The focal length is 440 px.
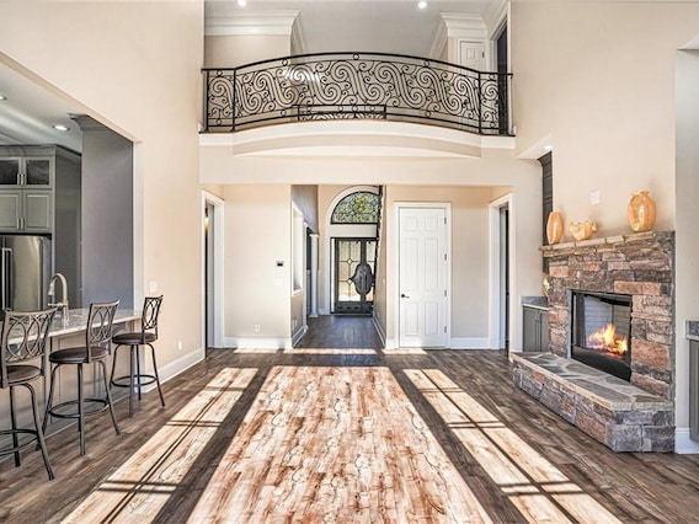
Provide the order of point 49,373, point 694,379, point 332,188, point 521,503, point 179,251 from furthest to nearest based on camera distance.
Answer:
point 332,188, point 179,251, point 49,373, point 694,379, point 521,503

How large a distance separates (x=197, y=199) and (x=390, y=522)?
510cm

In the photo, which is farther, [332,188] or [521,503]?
[332,188]

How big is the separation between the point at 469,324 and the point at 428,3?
206 inches

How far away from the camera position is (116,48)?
4.20 m

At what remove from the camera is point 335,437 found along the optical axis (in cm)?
348

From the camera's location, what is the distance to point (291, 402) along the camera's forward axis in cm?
438

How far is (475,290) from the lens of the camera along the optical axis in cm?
717

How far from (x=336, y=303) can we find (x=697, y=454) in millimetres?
10370

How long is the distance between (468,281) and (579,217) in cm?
285

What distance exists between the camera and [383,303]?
838cm

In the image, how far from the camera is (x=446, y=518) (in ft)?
7.62

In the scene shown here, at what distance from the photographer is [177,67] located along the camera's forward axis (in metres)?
5.63

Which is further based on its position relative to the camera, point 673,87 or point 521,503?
point 673,87

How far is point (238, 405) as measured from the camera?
433 centimetres

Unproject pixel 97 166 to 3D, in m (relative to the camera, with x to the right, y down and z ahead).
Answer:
(-2.76, -1.05, 4.93)

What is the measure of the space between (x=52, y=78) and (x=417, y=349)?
5774mm

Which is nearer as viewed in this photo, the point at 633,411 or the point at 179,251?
the point at 633,411

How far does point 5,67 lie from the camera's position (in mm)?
3299

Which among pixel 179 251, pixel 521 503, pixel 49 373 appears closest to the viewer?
pixel 521 503

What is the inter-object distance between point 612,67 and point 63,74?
4.53 metres

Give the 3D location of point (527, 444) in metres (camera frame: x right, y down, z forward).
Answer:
(1.34, 1.37, 3.28)

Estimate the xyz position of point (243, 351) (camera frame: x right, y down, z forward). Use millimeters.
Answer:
(-1701, 1429, 7118)
